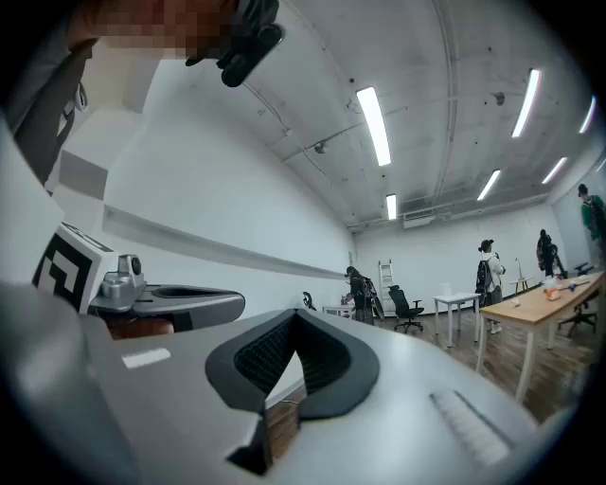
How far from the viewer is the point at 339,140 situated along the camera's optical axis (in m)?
2.077

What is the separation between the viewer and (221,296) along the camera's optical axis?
0.121m

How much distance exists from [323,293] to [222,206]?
2462 millimetres

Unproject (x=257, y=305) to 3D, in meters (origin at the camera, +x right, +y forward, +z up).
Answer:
(-0.523, 1.533, -0.756)

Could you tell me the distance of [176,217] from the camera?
2.853 feet

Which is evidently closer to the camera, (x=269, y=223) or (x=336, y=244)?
(x=269, y=223)

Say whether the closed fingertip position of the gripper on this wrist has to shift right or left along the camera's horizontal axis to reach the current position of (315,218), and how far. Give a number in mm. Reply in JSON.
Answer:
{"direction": "right", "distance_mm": 279}

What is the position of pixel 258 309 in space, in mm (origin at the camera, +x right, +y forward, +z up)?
(-515, 1535, -805)

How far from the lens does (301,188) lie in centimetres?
257.0

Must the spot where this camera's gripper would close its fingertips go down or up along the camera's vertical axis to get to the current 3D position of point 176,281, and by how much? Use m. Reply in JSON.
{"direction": "down", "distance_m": 0.282}

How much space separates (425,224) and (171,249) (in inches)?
233.11

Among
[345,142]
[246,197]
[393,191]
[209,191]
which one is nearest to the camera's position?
[209,191]

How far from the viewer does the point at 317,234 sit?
2.760 m

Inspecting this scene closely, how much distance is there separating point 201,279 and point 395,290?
412.2 centimetres

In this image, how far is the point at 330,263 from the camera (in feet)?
10.028

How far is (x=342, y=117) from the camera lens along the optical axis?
65.05 inches

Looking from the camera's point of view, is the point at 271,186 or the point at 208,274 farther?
the point at 271,186

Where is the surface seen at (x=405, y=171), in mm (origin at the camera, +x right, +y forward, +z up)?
(2338, 2633, 1548)

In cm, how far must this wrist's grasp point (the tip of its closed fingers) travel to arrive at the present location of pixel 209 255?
139.9

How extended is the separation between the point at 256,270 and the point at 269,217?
667 millimetres

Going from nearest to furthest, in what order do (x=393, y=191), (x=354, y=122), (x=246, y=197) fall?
(x=246, y=197) → (x=354, y=122) → (x=393, y=191)

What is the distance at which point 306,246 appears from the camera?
7.684 feet

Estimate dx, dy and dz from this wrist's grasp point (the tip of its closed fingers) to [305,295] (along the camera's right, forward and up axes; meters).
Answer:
(0.053, 1.876, -0.736)

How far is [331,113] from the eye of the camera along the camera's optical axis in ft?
5.236

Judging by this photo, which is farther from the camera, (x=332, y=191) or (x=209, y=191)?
(x=332, y=191)

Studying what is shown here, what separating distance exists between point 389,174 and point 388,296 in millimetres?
3553

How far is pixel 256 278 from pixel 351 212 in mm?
2990
